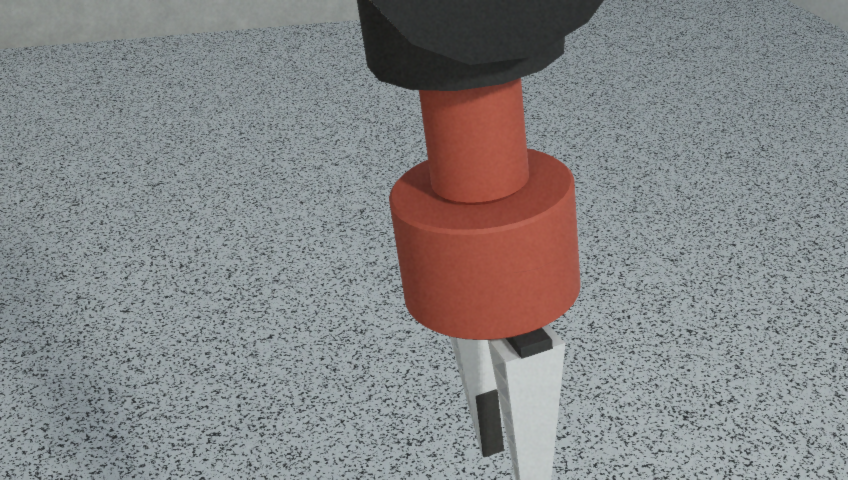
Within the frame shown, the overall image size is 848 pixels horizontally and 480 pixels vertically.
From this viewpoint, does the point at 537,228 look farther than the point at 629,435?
No

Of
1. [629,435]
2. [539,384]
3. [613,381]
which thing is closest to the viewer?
[539,384]

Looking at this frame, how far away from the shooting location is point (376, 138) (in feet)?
9.838

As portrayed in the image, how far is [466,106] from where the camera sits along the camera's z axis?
43.8 cm

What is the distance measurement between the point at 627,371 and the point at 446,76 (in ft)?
5.544

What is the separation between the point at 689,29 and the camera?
3.831 metres

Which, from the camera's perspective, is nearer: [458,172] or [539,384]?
[458,172]

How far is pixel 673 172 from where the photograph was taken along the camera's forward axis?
9.165ft

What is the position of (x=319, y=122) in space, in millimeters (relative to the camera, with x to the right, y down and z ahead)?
(-303, -341, 3102)

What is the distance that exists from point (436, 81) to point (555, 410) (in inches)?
6.86

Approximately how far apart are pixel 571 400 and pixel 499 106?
5.146 ft

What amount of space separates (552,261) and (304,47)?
332.3cm

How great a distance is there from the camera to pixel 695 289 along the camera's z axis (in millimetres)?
2286

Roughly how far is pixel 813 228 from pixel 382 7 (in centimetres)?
234.6

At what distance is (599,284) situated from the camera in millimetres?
2306

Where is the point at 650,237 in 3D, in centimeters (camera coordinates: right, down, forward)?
(52.6, -0.6, 248.8)

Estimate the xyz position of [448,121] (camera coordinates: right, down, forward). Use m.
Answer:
(0.010, -0.049, 0.444)

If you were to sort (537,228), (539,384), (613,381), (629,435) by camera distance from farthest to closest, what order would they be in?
(613,381), (629,435), (539,384), (537,228)

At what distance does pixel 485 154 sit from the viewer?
0.449 metres

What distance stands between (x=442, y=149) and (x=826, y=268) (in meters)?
2.101

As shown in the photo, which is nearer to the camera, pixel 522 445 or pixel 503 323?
pixel 503 323

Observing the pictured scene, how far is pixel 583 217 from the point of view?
8.454ft

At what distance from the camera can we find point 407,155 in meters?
2.897
